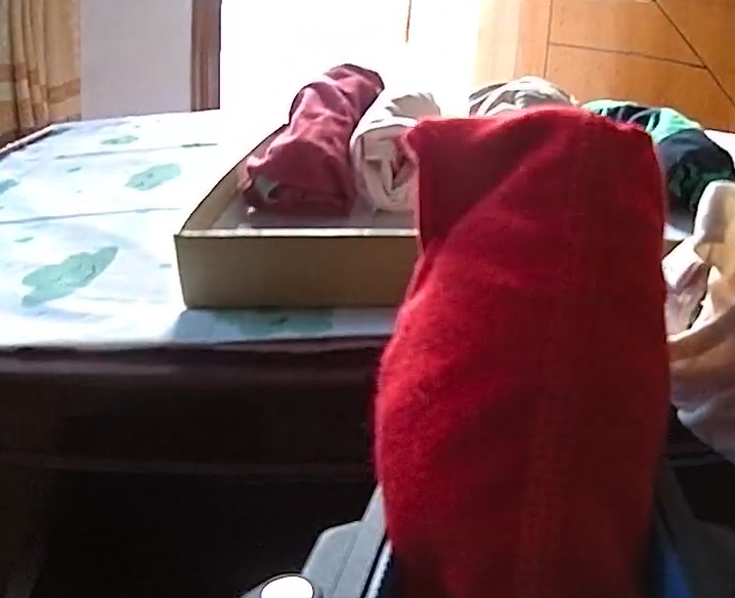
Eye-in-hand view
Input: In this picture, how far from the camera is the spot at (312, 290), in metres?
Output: roughly 0.24 m
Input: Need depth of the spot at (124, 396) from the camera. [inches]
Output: roughly 8 in
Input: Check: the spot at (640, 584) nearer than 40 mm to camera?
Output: no
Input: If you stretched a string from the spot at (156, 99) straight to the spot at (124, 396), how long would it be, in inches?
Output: roughly 46 in
